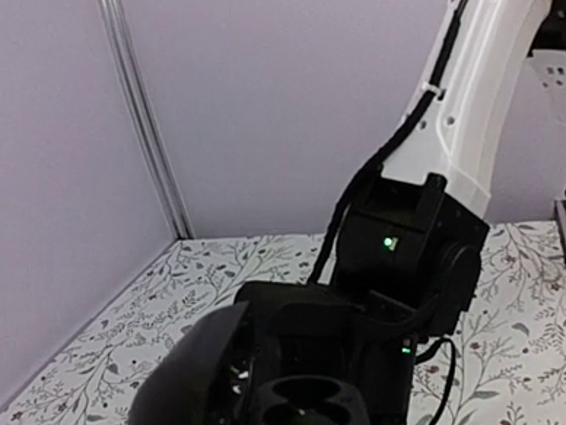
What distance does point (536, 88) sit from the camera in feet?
2.19

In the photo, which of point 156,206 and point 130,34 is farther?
point 156,206

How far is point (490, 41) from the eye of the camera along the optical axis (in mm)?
275

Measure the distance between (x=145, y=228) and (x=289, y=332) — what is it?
77.4cm

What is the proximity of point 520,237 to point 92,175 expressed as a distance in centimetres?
71.2

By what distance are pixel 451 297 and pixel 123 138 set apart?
2.592 ft

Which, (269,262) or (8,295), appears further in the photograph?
(269,262)

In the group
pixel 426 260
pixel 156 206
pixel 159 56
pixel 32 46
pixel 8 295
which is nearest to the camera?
pixel 426 260

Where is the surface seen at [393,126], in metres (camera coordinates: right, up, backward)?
(0.179, 0.141, -0.792)

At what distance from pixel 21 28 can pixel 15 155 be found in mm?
210

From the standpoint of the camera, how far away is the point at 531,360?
45.4 centimetres

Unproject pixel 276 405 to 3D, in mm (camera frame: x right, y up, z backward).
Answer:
(-1, -36, -88)

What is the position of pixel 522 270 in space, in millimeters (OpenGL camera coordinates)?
(314, -77, -599)

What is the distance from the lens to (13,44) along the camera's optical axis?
2.250ft

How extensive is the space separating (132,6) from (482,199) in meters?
0.82

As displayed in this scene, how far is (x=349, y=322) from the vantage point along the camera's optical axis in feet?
0.82

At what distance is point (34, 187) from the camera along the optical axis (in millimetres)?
723

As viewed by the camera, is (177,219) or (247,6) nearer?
(247,6)

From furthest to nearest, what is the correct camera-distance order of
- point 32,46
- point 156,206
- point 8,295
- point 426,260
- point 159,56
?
point 156,206
point 159,56
point 32,46
point 8,295
point 426,260

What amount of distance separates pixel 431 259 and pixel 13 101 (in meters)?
0.69

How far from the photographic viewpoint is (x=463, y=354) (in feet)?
1.64

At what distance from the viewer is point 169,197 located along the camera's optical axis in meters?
1.02

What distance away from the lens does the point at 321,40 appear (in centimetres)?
77.4
